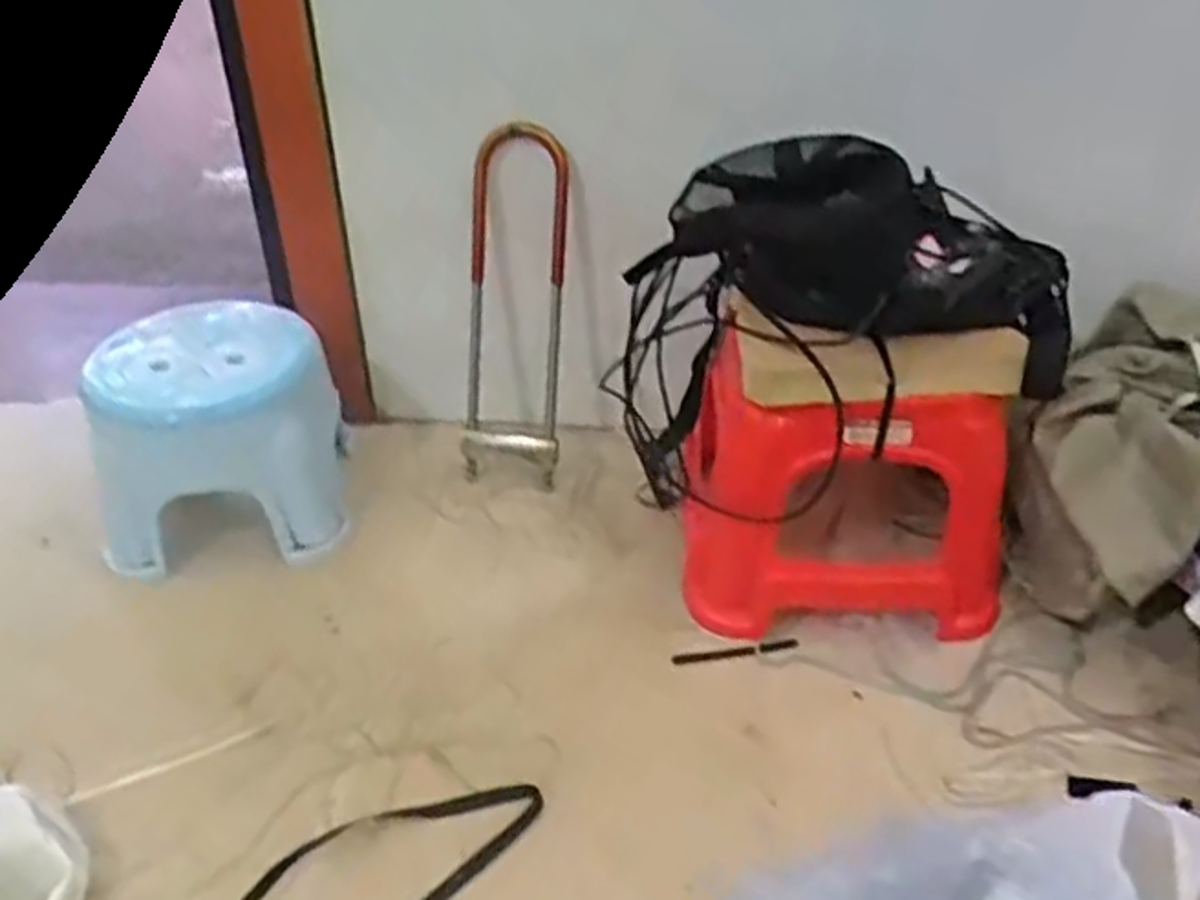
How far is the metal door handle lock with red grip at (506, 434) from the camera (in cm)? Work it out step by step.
Opposite edges: (522, 122), (511, 453)
True size ≈ 36.2 cm
Apparent size = √((522 − 511)² + (453 − 122)²) = 331 px
Focal length ≈ 1050 px
Distance from the camera = focal length × true size / apparent size = 1050 × 36.2 / 331 = 114.8 cm
